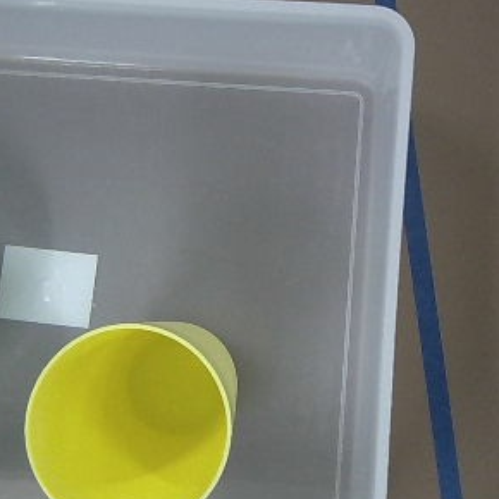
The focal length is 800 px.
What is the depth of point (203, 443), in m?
0.358
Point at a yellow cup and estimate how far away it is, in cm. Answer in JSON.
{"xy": [128, 431], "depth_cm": 36.0}
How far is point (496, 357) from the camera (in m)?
0.380
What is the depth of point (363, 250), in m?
0.383
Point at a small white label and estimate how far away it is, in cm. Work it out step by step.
Location: (49, 284)
Opposite edges: (0, 281), (92, 291)
Size in pixels = √((92 − 0)² + (291 − 281)²) = 93 px
Actual size ≈ 4.5 cm
Depth = focal length × actual size ÷ size in pixels = 800 × 4.5 ÷ 93 = 38.7 cm
